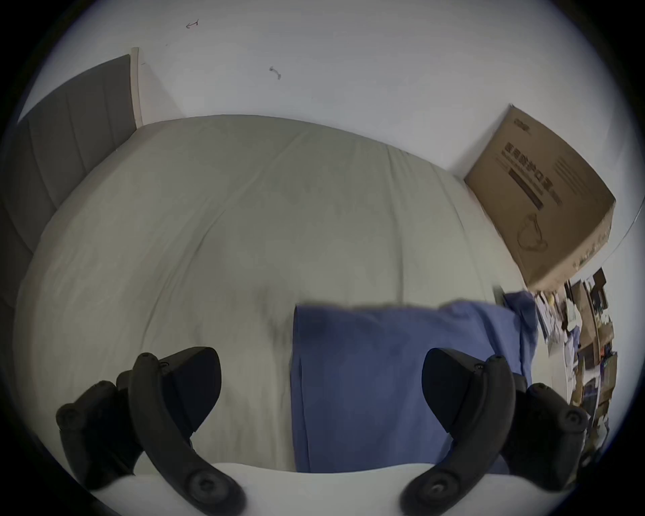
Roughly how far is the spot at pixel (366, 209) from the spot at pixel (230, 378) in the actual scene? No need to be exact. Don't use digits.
Thirty-one centimetres
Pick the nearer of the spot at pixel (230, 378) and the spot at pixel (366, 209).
The spot at pixel (230, 378)
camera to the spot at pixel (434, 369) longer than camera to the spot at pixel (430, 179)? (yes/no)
No
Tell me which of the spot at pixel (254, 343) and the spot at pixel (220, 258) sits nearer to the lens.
The spot at pixel (254, 343)
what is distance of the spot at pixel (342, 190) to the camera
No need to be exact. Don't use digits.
Thirty-four centimetres
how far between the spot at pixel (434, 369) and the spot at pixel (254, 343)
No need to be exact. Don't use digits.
Fifteen centimetres
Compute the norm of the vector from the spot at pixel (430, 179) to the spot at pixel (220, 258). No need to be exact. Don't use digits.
Sixty-two centimetres
